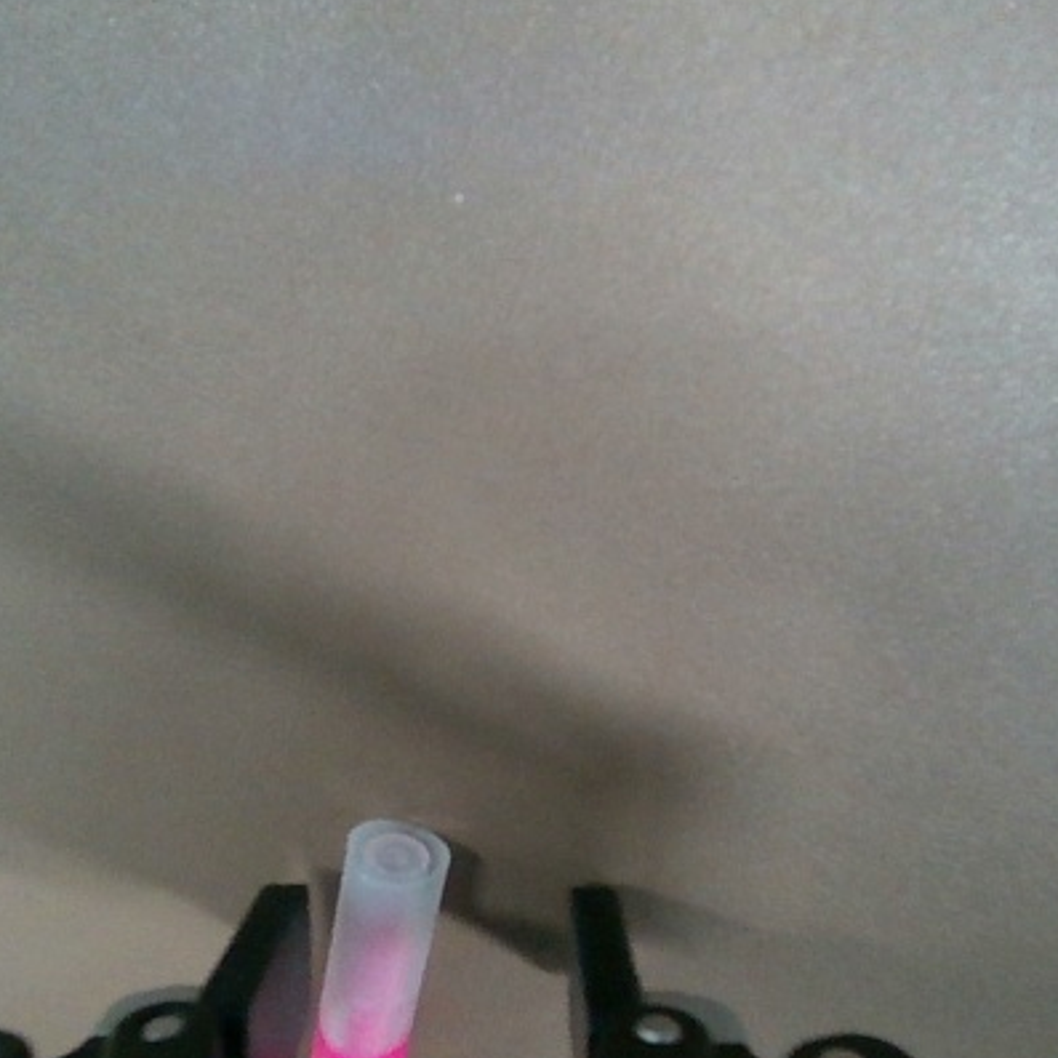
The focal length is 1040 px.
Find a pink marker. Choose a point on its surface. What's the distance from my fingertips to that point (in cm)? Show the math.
Where the fingertips would meet: at (436, 988), depth ~ 16.4 cm
Pink marker: at (395, 864), depth ~ 15.0 cm
Ahead = object depth - fingertip depth = 15.0 - 16.4 = -1.4 cm
Right of the fingertips ~ -0.5 cm
Down from the fingertips ~ -2.3 cm
Straight-line distance = sqrt(ahead**2 + right**2 + down**2) = sqrt((-1.4)**2 + (-0.5)**2 + (-2.3)**2) = 2.7 cm
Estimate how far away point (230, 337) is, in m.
0.130
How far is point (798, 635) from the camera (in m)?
0.132
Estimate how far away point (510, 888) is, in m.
0.155
